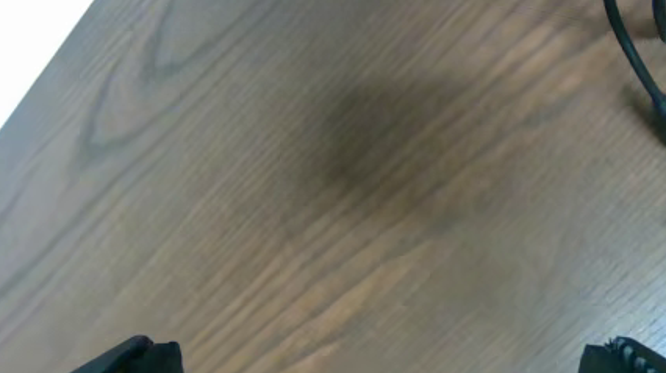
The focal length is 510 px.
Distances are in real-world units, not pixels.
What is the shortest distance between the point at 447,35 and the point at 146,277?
26.8 centimetres

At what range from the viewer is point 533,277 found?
0.853 feet

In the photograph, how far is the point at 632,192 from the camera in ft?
0.80

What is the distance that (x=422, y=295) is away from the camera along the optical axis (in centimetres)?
28.6

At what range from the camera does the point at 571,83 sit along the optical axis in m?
0.26

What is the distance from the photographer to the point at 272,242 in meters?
0.34

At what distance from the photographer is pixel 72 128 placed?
435mm

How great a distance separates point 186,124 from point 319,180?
11.9 centimetres

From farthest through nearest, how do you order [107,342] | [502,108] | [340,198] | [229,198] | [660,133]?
[107,342] → [229,198] → [340,198] → [502,108] → [660,133]

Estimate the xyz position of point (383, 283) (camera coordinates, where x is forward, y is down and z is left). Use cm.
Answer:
(29.8, 5.7, -3.0)

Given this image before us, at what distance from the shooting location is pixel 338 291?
310 millimetres

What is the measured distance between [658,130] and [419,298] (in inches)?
6.10

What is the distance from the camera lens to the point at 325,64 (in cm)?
33.4

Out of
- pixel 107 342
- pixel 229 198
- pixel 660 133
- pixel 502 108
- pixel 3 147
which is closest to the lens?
pixel 660 133

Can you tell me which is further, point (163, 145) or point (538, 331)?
point (163, 145)

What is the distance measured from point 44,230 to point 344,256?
10.62 inches

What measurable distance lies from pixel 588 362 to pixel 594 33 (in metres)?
0.23

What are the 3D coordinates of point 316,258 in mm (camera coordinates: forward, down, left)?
(320, 45, 9)

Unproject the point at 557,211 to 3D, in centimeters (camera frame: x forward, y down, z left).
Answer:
(25.9, 1.3, -11.9)

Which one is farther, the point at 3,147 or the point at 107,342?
the point at 3,147

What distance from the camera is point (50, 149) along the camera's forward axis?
444 millimetres

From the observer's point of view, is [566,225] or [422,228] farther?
[422,228]

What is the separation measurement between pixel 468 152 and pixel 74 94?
0.33 meters
